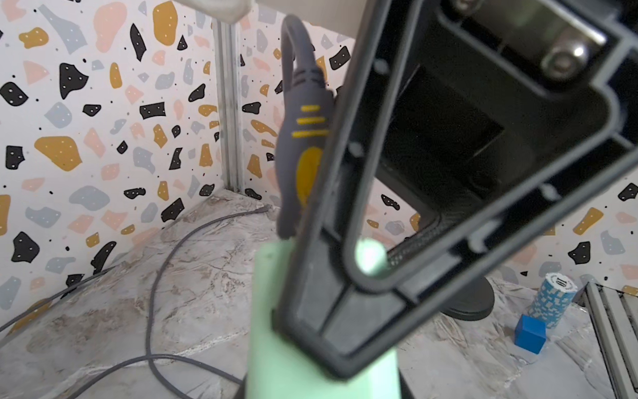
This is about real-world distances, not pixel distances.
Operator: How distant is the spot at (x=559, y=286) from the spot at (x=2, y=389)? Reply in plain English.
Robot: The spot at (x=2, y=389) and the spot at (x=559, y=286) sit about 709 mm from each other.
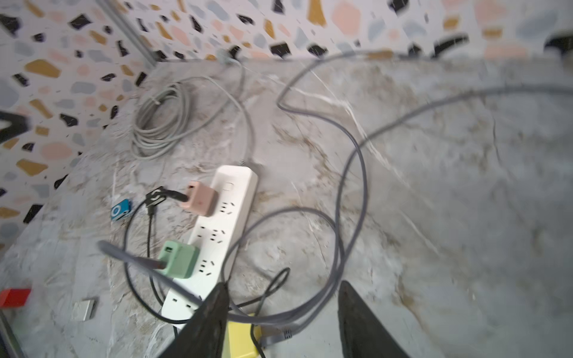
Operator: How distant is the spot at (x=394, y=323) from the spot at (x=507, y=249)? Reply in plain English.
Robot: The spot at (x=507, y=249) and the spot at (x=394, y=323) sit about 146 mm from each other.
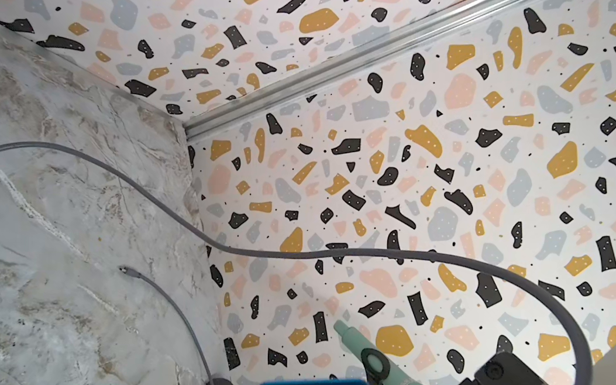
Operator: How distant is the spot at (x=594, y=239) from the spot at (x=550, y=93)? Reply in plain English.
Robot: The spot at (x=550, y=93) and the spot at (x=594, y=239) sit about 243 mm from each other.
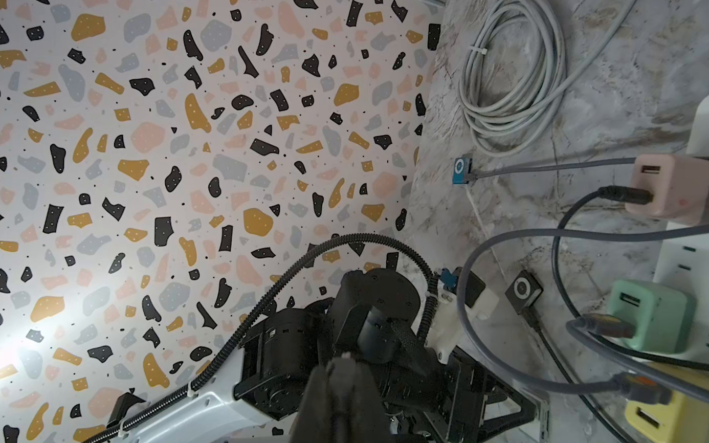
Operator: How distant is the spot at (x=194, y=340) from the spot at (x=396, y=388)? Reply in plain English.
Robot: The spot at (x=396, y=388) and the spot at (x=194, y=340) sit about 559 mm from each other.
